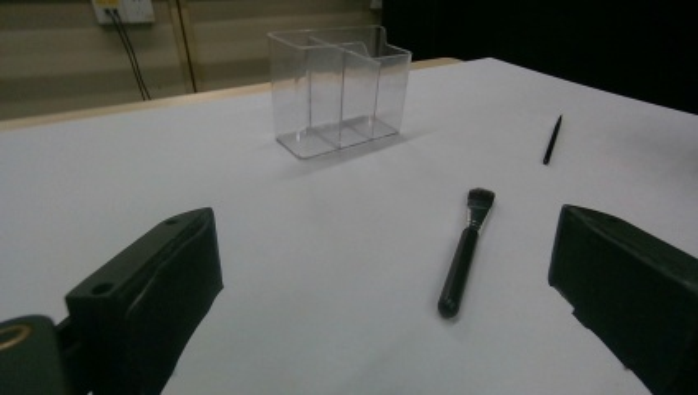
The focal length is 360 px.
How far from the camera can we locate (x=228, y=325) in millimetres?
187

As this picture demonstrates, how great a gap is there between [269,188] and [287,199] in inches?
0.88

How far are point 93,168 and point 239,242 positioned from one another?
0.167m

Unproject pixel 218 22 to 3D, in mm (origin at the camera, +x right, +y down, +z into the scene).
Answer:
(-519, -693, 1401)

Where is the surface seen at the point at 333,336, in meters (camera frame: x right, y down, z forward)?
(-0.008, 0.072, 0.185)

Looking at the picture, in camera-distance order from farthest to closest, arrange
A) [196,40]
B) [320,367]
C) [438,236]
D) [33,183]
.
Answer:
[196,40]
[33,183]
[438,236]
[320,367]

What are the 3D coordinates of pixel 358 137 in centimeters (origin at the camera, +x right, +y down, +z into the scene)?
(0.8, -6.0, 35.7)

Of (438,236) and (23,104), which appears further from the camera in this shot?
(23,104)

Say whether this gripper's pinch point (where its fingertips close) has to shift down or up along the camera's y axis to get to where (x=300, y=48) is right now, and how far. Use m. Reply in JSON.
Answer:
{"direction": "up", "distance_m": 0.123}

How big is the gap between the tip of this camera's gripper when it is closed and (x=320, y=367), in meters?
0.097

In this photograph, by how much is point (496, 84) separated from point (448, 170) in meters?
0.311

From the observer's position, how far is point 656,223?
28.3 cm

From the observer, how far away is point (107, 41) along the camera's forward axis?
3.956 ft

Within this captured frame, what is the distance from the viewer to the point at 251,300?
201 millimetres

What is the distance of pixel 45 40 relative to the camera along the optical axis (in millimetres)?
1110

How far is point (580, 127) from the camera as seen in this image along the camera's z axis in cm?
43.9

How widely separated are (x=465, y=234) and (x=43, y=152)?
1.208 ft

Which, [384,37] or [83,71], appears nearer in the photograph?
[384,37]

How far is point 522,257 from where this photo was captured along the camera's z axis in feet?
0.796

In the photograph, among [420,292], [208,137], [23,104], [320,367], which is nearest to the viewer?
[320,367]

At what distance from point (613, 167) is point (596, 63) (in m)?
0.827

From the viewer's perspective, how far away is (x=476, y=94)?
519 millimetres

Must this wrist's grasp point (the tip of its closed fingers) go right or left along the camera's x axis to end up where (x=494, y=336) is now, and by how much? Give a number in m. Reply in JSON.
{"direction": "right", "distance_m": 0.068}

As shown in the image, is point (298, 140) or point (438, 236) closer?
point (438, 236)

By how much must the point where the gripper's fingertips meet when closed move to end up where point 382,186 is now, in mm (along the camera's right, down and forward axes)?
(19, -17, 190)

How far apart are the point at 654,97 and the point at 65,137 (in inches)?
46.80

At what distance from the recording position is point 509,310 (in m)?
0.205
